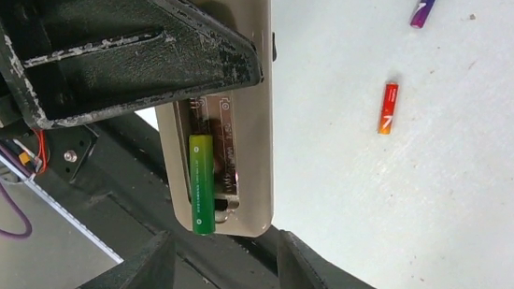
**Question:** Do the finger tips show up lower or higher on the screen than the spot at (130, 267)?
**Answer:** Higher

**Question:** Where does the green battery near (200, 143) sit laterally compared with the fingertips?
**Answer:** Left by 1.0 cm

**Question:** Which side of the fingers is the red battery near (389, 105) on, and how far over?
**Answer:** Right by 14.2 cm

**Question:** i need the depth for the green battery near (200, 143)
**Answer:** 15.0 cm

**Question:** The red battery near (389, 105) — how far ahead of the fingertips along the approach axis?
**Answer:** 18.1 cm

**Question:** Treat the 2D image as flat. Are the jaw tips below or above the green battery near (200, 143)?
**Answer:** Below

